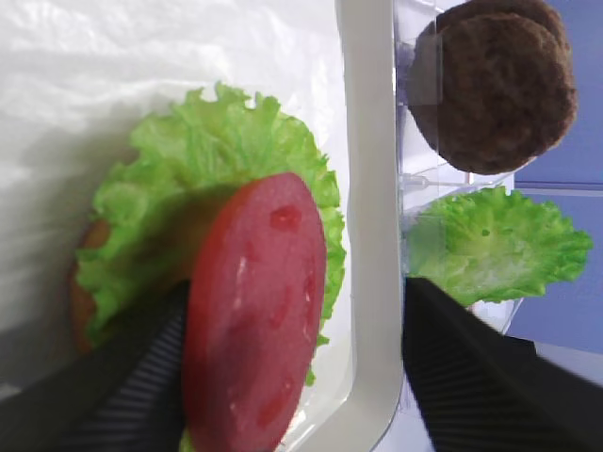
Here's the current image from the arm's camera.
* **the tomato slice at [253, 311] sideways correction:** 1.3 cm left.
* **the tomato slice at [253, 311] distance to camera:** 11.4 cm.
